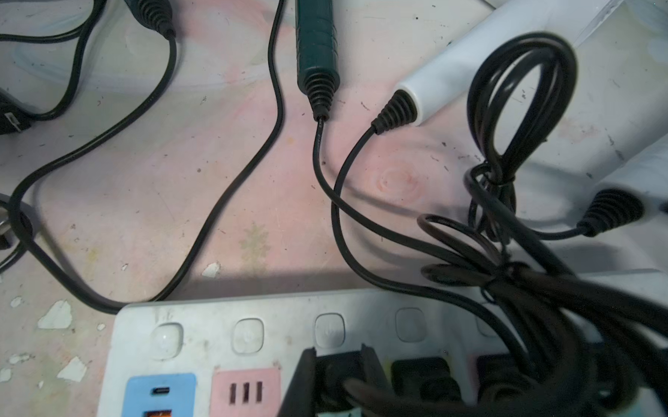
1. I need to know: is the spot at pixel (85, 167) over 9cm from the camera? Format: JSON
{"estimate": true}
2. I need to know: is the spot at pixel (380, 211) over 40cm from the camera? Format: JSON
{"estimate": false}
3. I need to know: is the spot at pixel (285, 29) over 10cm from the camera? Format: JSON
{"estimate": true}
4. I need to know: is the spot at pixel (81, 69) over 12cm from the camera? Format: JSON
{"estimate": true}
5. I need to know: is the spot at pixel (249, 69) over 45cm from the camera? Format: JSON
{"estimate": false}
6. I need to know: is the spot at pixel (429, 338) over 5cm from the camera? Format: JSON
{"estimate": true}
